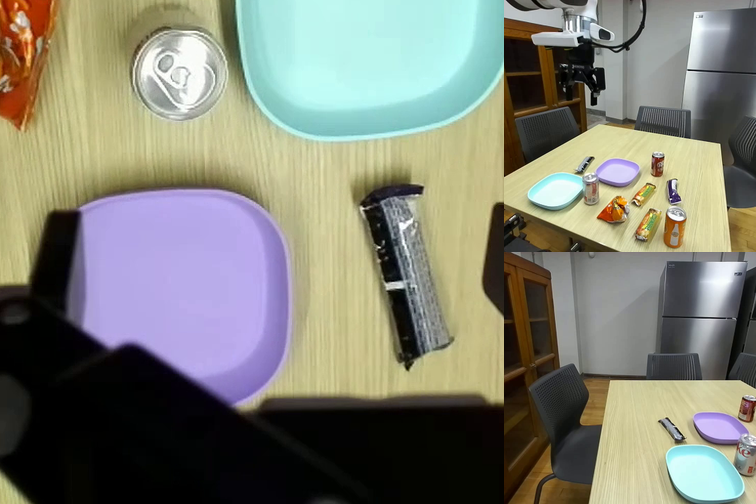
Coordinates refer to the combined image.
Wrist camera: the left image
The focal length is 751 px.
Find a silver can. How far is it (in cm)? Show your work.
Pixel: (180, 72)
Edge pixels: (131, 74), (226, 74)
Apparent span = 226 - 131 = 95 px
True span ≈ 5.4 cm
Distance from the camera = focal length × true span / apparent span = 751 × 5.4 / 95 = 42.7 cm
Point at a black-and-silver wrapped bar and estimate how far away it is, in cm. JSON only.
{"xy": [406, 277], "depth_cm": 57.1}
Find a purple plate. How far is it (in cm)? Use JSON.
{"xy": [185, 285], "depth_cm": 57.7}
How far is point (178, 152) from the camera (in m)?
0.550
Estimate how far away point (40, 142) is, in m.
0.542
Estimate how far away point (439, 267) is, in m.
0.586
